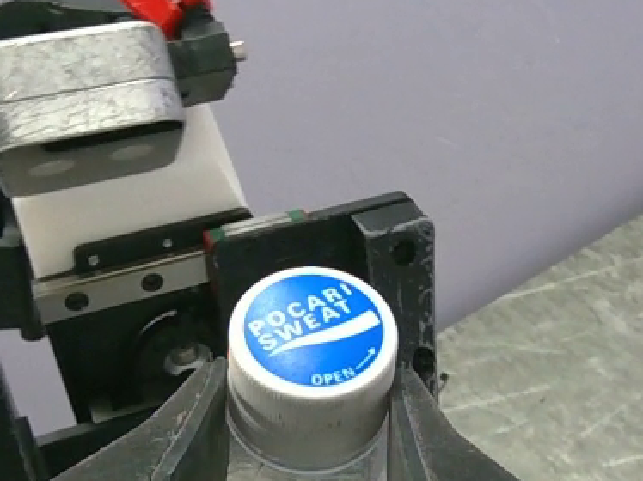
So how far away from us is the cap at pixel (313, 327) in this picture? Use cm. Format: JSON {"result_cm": 13.1}
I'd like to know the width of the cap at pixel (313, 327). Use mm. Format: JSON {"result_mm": 29}
